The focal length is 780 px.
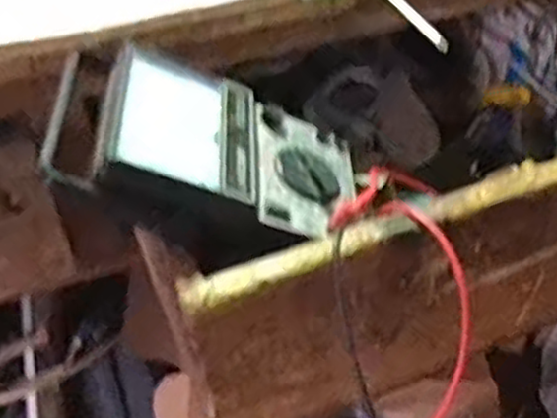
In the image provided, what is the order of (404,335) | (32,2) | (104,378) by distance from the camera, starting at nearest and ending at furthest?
(404,335) < (32,2) < (104,378)

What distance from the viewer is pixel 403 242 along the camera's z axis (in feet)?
1.42

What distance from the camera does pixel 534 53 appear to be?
66.1 centimetres

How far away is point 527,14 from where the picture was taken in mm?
663

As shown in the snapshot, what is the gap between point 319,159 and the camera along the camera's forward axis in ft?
1.65

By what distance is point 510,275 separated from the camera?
48.1 cm

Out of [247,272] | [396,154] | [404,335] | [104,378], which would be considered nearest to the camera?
[247,272]

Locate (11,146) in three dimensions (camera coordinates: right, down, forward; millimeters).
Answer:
(-187, -44, 556)

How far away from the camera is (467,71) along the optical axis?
0.70 m

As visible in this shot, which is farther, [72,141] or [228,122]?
[72,141]

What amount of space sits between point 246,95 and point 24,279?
0.779 ft

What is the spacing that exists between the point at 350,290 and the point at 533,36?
342mm

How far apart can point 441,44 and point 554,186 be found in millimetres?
111

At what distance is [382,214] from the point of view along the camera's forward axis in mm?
441

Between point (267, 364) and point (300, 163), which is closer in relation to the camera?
point (267, 364)

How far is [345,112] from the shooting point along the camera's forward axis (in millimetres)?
674

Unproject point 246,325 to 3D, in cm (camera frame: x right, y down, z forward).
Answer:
(-1.7, 6.2, 41.6)

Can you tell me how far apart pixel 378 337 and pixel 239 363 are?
0.290 ft

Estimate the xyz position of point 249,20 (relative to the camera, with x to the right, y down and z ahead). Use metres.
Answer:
(-0.019, -0.125, 0.517)

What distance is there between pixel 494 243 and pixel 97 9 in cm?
31.6

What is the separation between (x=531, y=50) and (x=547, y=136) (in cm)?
8.5

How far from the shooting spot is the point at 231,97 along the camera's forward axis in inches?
19.63

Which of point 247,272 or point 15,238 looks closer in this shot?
point 247,272
